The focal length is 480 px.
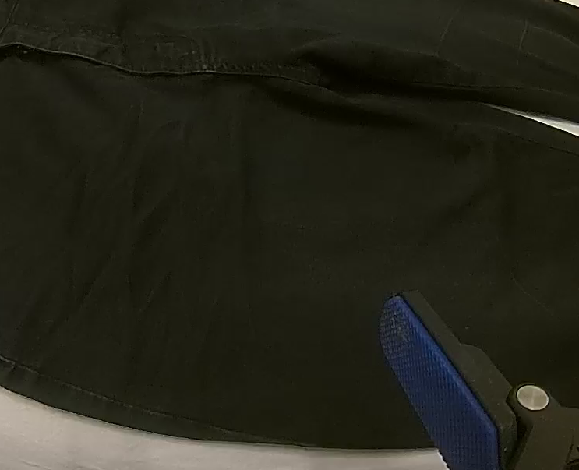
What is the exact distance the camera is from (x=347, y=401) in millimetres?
249

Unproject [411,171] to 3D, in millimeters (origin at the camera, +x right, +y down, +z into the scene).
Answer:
(86, -41, 322)

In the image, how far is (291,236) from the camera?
0.948 ft

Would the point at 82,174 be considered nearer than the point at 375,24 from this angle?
Yes

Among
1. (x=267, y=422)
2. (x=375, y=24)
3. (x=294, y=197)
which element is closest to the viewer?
(x=267, y=422)

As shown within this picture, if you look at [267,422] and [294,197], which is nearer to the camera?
[267,422]

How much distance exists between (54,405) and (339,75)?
0.298 m

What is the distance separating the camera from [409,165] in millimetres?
324

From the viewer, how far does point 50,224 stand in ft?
0.872

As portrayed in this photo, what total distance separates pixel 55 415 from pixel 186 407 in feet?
0.231

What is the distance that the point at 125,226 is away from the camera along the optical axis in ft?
0.903

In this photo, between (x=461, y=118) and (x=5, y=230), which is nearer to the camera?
(x=5, y=230)

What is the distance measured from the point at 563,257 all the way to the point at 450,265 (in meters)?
0.099

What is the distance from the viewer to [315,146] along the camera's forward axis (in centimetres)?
32.0

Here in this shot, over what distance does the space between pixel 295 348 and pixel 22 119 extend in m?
0.243

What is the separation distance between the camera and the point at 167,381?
0.240 meters

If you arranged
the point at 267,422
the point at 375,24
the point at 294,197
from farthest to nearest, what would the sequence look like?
the point at 375,24 > the point at 294,197 > the point at 267,422

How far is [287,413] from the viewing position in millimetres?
242

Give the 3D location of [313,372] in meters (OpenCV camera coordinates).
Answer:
(0.015, 0.075, 0.254)

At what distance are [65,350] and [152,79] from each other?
0.203 m

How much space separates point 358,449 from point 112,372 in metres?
0.138

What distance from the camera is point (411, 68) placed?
14.05 inches

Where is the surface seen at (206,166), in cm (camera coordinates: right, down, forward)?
(-5.3, -4.4, 30.1)
